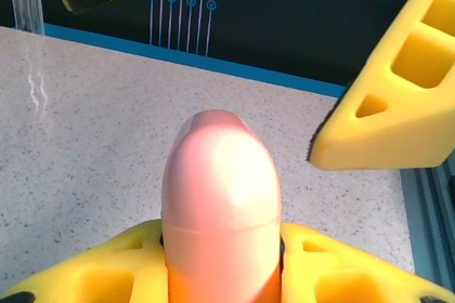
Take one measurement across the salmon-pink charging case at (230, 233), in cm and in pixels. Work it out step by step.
Physical size ~ 2.0 cm
Endpoints: (163, 233), (278, 233)
Apparent size = 278 - 163 = 115 px
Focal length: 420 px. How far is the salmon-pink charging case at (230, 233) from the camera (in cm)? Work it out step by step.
Distance = focal length * physical size / apparent size = 420 * 2.0 / 115 = 7.3 cm
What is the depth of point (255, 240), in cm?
6.7
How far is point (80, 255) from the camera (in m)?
0.07
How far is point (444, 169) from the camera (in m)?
0.53
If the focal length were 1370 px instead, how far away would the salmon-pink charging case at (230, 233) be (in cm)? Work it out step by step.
Distance = focal length * physical size / apparent size = 1370 * 2.0 / 115 = 23.8 cm
